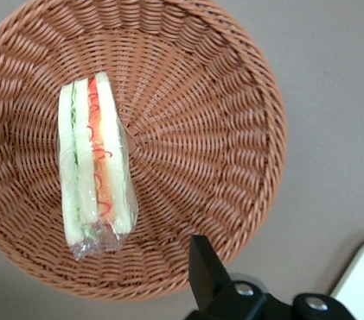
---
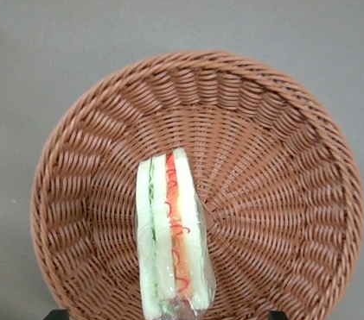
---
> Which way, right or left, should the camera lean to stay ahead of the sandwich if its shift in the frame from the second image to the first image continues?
left
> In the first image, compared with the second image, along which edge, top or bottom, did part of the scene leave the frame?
top
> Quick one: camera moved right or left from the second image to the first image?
right
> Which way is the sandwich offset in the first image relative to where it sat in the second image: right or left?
left
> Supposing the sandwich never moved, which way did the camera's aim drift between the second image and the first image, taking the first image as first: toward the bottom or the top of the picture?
the top
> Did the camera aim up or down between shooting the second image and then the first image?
down
